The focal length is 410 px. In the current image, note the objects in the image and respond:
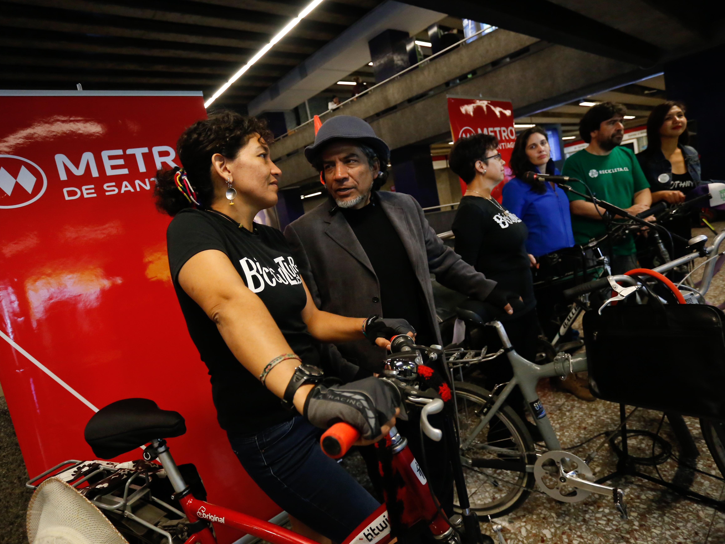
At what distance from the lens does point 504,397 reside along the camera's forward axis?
6.17ft

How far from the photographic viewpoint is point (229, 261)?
100 cm

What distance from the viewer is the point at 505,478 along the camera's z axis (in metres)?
2.04

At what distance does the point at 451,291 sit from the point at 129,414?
1.98 m

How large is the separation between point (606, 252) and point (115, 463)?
311cm

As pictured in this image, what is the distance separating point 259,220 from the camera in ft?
9.88

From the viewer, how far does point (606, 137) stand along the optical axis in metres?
2.81

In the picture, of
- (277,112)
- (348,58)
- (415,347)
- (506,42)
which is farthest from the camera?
(277,112)

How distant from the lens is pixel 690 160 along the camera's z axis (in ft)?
10.9

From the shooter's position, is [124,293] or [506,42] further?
[506,42]

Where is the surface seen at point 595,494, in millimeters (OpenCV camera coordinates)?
(1094, 1042, 1894)

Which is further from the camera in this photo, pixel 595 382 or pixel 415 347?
pixel 595 382

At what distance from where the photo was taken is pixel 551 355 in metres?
2.26

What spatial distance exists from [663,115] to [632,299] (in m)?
2.33

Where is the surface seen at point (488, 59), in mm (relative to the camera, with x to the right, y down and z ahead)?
(2774, -4677, 8972)

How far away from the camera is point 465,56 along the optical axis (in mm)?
9327

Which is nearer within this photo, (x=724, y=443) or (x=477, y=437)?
(x=724, y=443)

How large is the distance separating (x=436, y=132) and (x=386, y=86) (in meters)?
2.11

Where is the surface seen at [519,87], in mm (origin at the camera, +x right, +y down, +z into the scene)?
(3324, -3893, 8596)

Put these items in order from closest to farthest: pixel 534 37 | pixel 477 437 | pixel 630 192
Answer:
pixel 477 437
pixel 630 192
pixel 534 37

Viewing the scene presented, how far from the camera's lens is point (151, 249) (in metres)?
1.99

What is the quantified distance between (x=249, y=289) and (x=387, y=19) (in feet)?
34.8

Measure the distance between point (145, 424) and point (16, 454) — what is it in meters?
1.25
